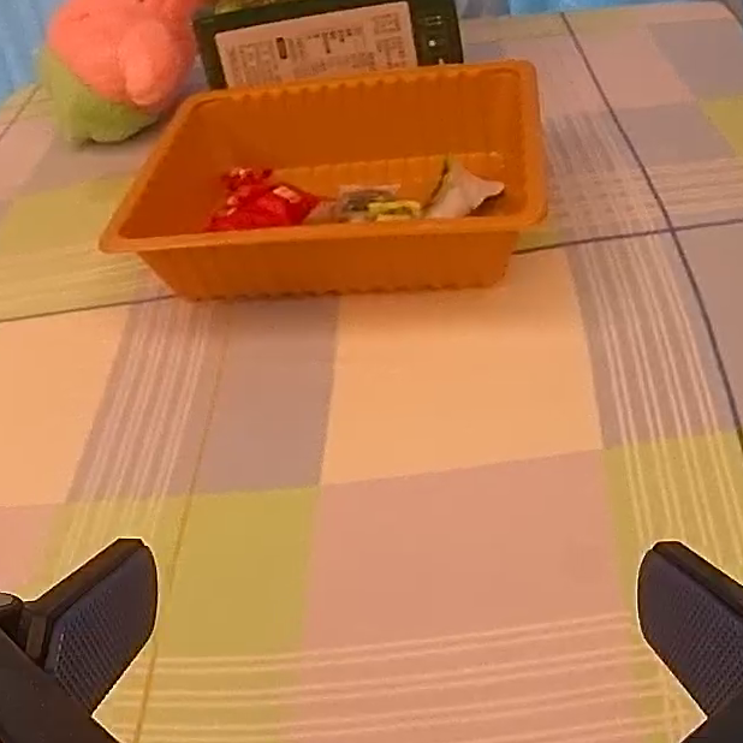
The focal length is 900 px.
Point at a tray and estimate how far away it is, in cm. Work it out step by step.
Location: (326, 259)
Endpoints: (116, 207), (546, 169)
Size in pixels = sqrt((546 - 116)^2 + (207 - 169)^2) = 432 px
Physical size: about 27.2 cm
Distance from the camera = focal length * physical size / size in pixels = 900 * 27.2 / 432 = 56.7 cm
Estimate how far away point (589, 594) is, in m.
0.383
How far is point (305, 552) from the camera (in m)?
0.426
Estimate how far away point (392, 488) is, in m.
0.447
